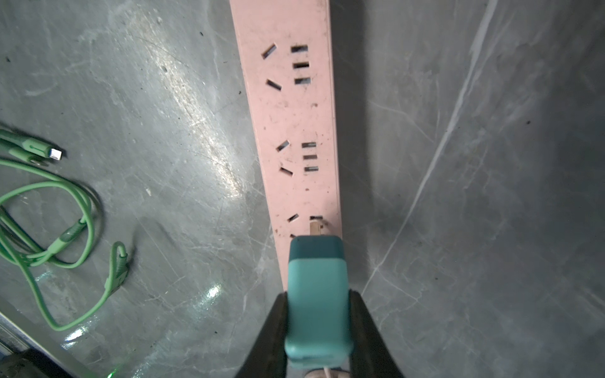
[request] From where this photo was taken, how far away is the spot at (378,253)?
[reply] around 17.0cm
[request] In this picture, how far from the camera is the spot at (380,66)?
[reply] around 12.2cm
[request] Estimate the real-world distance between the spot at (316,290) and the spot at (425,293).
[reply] around 15.3cm
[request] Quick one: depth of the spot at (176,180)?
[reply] around 15.8cm
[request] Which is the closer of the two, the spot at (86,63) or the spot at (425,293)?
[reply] the spot at (86,63)
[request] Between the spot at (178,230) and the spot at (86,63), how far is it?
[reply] around 11.8cm
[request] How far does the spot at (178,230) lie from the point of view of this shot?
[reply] around 17.5cm
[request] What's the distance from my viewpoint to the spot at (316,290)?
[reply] around 7.4cm
